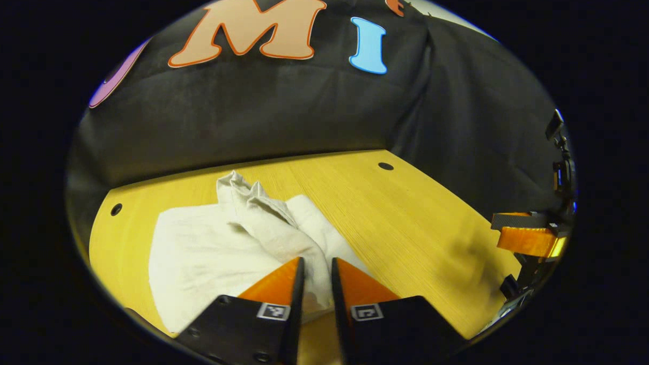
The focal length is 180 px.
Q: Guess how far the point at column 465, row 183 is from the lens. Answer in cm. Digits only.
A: 63
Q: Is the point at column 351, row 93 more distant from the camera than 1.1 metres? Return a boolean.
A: false
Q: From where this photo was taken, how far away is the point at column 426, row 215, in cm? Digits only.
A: 39
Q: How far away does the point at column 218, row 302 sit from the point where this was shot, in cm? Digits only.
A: 5
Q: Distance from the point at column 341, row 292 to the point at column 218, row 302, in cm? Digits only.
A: 7
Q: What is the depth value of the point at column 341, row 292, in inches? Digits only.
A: 3
